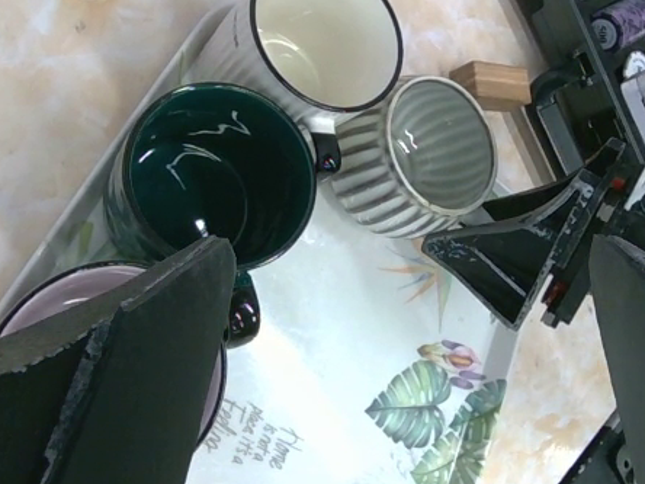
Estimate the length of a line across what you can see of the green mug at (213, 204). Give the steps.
Physical size ≈ 8.5 cm
Edges: (117, 157), (294, 243)
Size in the image = sqrt((294 - 117)^2 + (243 - 157)^2) = 197 px
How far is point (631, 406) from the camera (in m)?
0.12
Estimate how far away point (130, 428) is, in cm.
9.5
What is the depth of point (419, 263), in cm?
44.4
